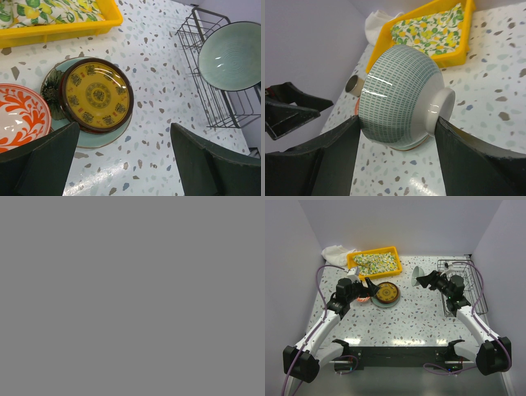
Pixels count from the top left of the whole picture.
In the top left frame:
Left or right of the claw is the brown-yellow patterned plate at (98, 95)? In the photo, the brown-yellow patterned plate at (98, 95) is found to the left of the gripper.
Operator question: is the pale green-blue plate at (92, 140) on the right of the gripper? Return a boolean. False
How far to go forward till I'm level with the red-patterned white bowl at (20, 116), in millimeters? The approach-axis offset between the TCP and the red-patterned white bowl at (20, 116) is 76 mm.
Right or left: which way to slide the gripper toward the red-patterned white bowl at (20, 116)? To center on the red-patterned white bowl at (20, 116), the arm must translate left.
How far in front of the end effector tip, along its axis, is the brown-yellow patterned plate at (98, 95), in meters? Looking down the gripper's axis, the fingertips are behind the brown-yellow patterned plate at (98, 95) by 0.140 m.
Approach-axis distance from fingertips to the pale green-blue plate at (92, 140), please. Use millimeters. Only counting the approach direction, the pale green-blue plate at (92, 140) is forward of the fingertip plane by 68 mm.
